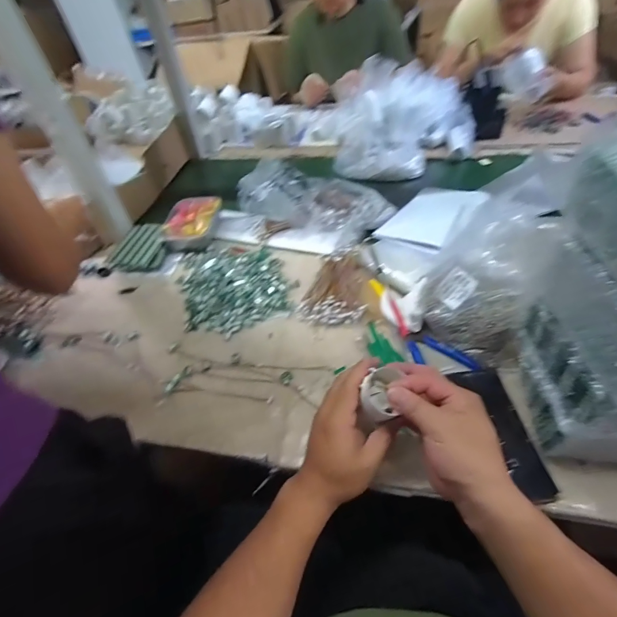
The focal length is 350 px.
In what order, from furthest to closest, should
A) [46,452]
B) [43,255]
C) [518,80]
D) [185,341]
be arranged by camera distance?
[518,80], [185,341], [43,255], [46,452]

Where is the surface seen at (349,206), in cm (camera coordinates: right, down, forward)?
(8.4, -21.0, 71.1)

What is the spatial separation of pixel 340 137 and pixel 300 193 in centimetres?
43.7

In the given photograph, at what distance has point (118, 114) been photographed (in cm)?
111.1

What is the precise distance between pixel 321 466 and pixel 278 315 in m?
0.28

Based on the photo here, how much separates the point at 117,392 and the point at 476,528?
1.553 ft

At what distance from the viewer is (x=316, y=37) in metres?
1.24

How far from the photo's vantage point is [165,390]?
50.5 centimetres

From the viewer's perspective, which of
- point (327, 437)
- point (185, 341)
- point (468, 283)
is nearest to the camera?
point (327, 437)

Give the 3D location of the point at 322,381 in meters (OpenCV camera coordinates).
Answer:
(0.020, 0.107, 0.503)

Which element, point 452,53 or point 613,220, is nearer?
point 613,220

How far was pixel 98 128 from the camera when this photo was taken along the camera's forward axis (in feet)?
3.71

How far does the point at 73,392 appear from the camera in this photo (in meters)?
0.50

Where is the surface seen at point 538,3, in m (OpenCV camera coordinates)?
(0.668, -0.885, 1.003)

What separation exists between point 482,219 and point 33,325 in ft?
2.90

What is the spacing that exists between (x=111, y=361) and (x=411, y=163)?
0.80 m

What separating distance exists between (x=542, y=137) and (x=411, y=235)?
18.13 inches

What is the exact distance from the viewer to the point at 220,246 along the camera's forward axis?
0.72 metres

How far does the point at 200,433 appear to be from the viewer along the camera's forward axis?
461 millimetres

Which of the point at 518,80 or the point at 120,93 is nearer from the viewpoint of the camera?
the point at 518,80

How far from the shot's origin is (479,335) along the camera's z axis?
47.7cm

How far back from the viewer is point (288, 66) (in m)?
1.32

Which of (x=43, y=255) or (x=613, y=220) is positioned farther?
(x=43, y=255)
